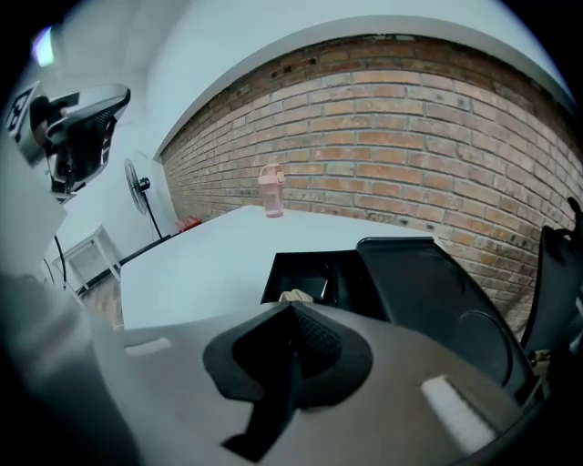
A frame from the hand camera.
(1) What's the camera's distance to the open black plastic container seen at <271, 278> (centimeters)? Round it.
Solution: 17 centimeters
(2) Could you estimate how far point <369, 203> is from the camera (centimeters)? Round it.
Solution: 50 centimeters
